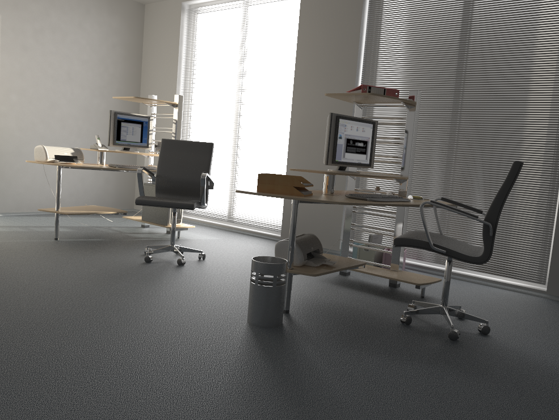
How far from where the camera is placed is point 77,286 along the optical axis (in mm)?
3354

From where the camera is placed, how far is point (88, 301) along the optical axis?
3.05 m

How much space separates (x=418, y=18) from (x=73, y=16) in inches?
171

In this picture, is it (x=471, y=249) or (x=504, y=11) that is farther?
(x=504, y=11)

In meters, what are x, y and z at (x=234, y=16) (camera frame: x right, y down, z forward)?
(-0.57, -2.48, 6.44)

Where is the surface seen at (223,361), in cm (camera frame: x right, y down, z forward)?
(-26, 70, 233)

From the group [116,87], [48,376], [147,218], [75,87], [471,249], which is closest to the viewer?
[48,376]

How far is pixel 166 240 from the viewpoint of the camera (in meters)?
5.30

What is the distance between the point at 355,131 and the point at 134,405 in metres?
2.56

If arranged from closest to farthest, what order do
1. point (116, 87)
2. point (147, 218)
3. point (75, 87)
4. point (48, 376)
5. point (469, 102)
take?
point (48, 376), point (469, 102), point (147, 218), point (75, 87), point (116, 87)

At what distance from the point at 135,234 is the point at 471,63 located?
3802mm

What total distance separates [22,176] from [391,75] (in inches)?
179

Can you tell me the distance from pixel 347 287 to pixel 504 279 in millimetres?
1556

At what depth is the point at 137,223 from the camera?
20.7ft

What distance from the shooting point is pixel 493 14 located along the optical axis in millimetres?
4395

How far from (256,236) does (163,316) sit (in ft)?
10.5

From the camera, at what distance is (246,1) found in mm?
6150

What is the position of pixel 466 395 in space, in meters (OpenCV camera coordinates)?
(0.81, 0.80, 2.18)

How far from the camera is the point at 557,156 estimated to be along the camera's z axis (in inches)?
162

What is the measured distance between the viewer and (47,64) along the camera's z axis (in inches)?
247

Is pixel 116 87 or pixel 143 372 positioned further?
pixel 116 87

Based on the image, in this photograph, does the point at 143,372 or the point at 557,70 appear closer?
the point at 143,372

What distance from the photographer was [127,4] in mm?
7038
